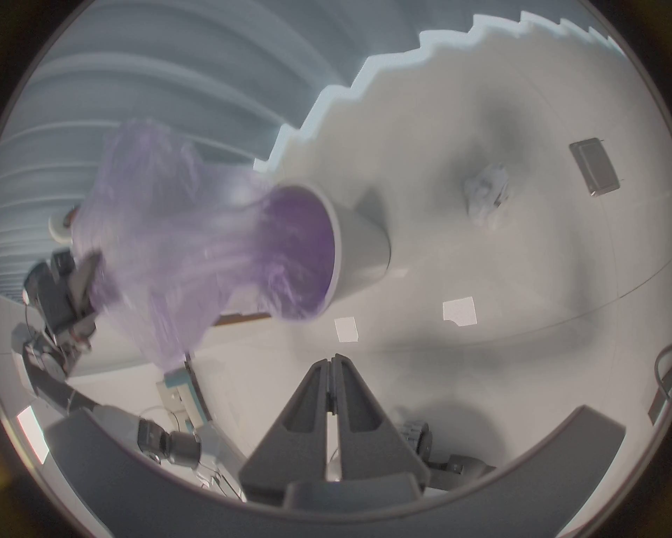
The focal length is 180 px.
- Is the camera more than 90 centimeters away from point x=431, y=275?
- no
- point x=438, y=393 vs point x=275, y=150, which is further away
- point x=275, y=150
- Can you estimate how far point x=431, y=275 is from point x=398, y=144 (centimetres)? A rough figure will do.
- ~32 centimeters
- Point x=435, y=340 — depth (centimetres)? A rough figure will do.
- ~36 centimeters
